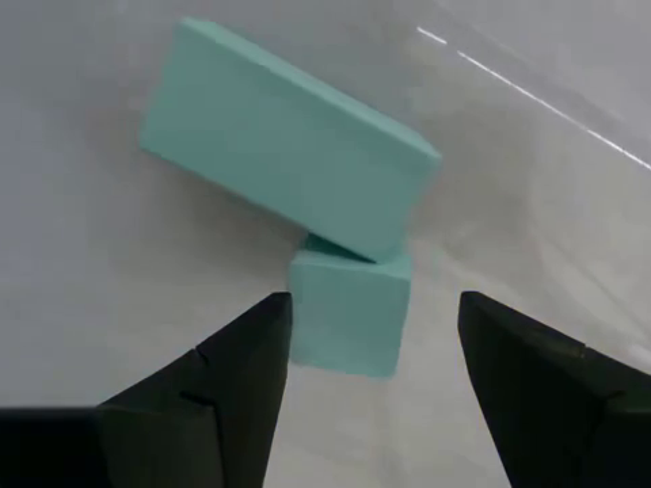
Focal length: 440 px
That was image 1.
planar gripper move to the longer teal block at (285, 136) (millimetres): left: 23, up: 44
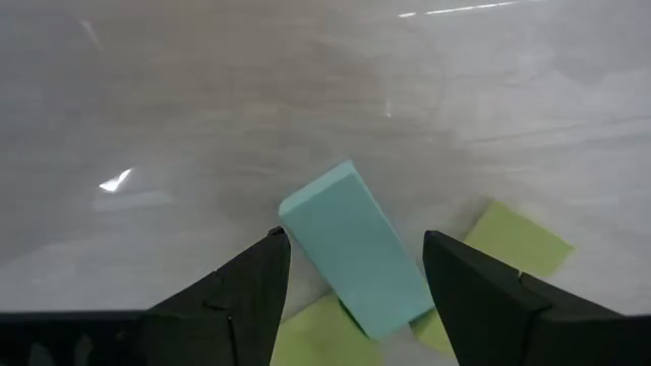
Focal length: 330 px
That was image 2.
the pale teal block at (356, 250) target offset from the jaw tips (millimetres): left: 1, down: 2, back: 2
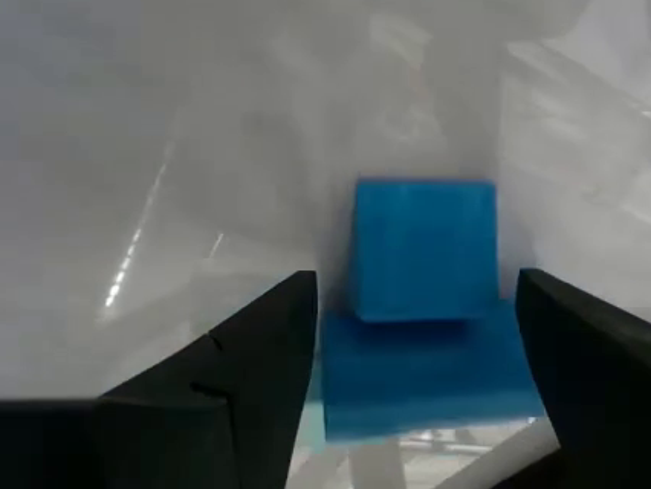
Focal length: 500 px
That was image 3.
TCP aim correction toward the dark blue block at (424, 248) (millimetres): left: 1, up: 10
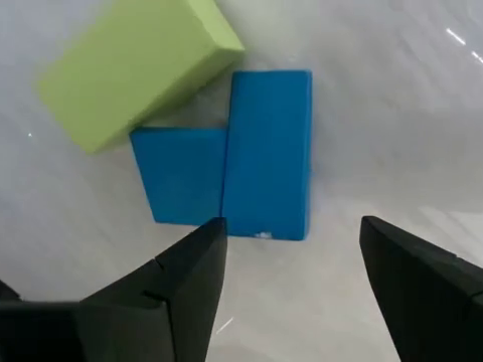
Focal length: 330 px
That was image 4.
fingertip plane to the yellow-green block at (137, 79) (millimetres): 8
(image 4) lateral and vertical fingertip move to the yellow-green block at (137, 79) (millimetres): left: 51, up: 49
